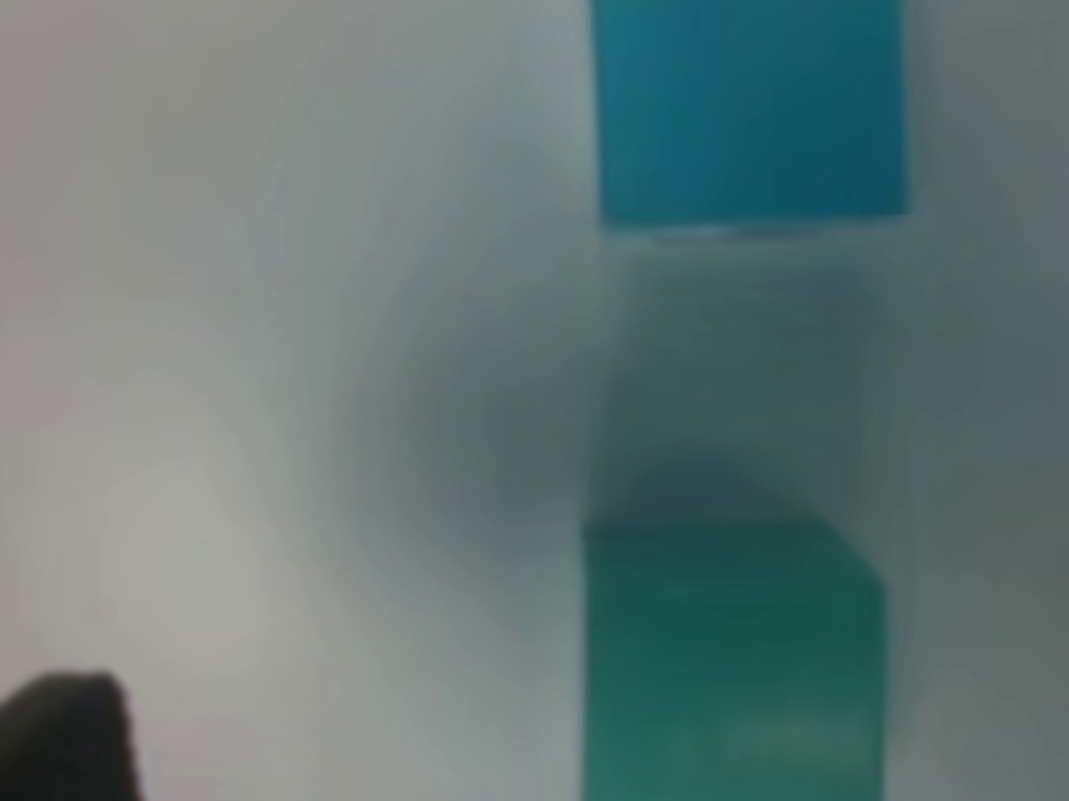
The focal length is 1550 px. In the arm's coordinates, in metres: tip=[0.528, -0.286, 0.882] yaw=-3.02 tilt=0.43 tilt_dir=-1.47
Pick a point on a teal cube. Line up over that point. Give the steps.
Teal cube: at (730, 692)
Where the gripper would land: (657, 597)
Gap right in the image ≈ 0.009 m
Gap up in the image ≈ -0.011 m
Image right, in the arm's axes = (cos(yaw), sin(yaw)) = (cos(-3.02), sin(-3.02)) = (-0.993, -0.121)
Image up, in the arm's axes = (-sin(yaw), cos(yaw)) = (0.121, -0.993)
Move = gap right × image right + gap up × image up = 0.009 × (-0.993, -0.121) + (-0.011) × (0.121, -0.993) = (-0.010, 0.010) m
Goal = tip + move = (0.528, -0.286) + (-0.010, 0.010) = (0.518, -0.276) m
Length of the move = √((-0.010)² + 0.010²) = 0.014 m
Lined up already (within 0.02 m)? 0.014 < 0.02, so yes
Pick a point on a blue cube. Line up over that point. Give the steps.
Blue cube: at (748, 70)
Where the gripper would land: (657, 597)
Gap right in the image ≈ 0.011 m
Gap up in the image ≈ 0.064 m
Image right, in the arm's axes = (cos(yaw), sin(yaw)) = (cos(-3.02), sin(-3.02)) = (-0.993, -0.121)
Image up, in the arm's axes = (-sin(yaw), cos(yaw)) = (0.121, -0.993)
Move = gap right × image right + gap up × image up = 0.011 × (-0.993, -0.121) + 0.064 × (0.121, -0.993) = (-0.003, -0.065) m
Goal = tip + move = (0.528, -0.286) + (-0.003, -0.065) = (0.525, -0.351) m
Length of the move = √((-0.003)² + (-0.065)²) = 0.065 m
Lined up already (within 0.02 m)? 0.065 ≥ 0.02, so no
